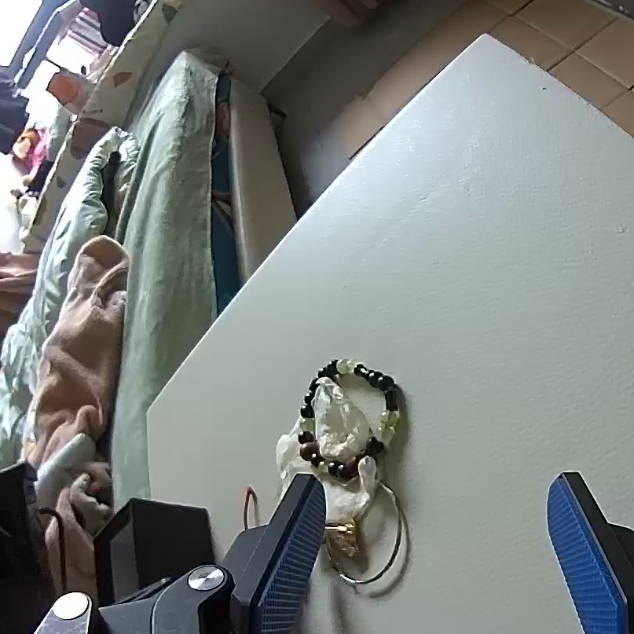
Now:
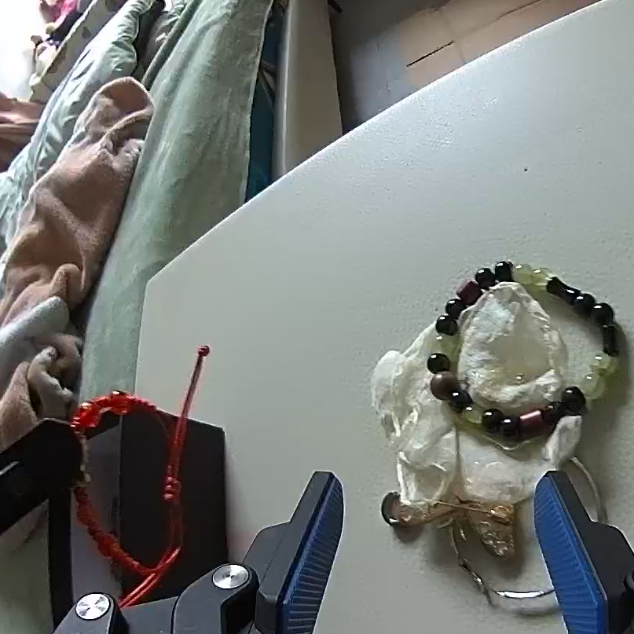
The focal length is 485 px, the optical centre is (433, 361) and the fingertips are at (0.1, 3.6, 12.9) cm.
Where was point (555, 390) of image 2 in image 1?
[359, 442]
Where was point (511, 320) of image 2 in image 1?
[329, 402]
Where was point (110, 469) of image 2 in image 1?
[130, 556]
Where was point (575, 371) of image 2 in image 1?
[373, 426]
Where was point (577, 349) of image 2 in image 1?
[373, 411]
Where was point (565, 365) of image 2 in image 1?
[366, 424]
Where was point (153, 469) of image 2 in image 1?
[159, 550]
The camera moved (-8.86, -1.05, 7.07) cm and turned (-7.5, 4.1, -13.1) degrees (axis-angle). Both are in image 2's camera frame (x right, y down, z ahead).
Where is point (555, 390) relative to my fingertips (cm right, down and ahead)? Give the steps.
Match in image 1: (359, 442)
Lens distortion: small
Corrected for the turn = (359, 442) rotated by (7.5, -4.1, 13.1) degrees = (315, 356)
Parallax in x = 315 - 555 = -240 px
Pixels from centre = 315 - 433 = -118 px
Depth = (focal length · move right - pixels from centre · move ahead) / parallax = (485 · (-8.86) - (-118) · 7.07) / (-240) = (-4297.1 - (-834.26)) / (-240) = -3462.84 / (-240) = 14.4 cm
Right of the camera = (x - centre x) · depth / focal length = (555 - 433) · 14.4 / 485 = 3.6 cm
Down from the camera = (y - centre y) · depth / focal length = (390 - 361) · 14.4 / 485 = 0.9 cm
From the fingertips = (right, down, depth) - fingertips = (3.6, 0.9, 14.4) - (0.1, 3.6, 12.9) = (3.5, -2.7, 1.5) cm
Between the fingers? no
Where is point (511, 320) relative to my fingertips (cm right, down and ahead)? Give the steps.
Match in image 1: (329, 402)
Lens distortion: small
Corrected for the turn = (329, 402) rotated by (7.5, -4.1, 13.1) degrees = (293, 310)
Parallax in x = 293 - 511 = -218 px
Pixels from centre = 293 - 433 = -140 px
Depth = (focal length · move right - pixels from centre · move ahead) / parallax = (485 · (-8.86) - (-140) · 7.07) / (-218) = (-4297.1 - (-989.8)) / (-218) = -3307.3 / (-218) = 15.2 cm
Right of the camera = (x - centre x) · depth / focal length = (511 - 433) · 15.2 / 485 = 2.4 cm
Down from the camera = (y - centre y) · depth / focal length = (320 - 361) · 15.2 / 485 = -1.3 cm
From the fingertips = (right, down, depth) - fingertips = (2.4, -1.3, 15.2) - (0.1, 3.6, 12.9) = (2.3, -4.9, 2.3) cm
Between the fingers? no
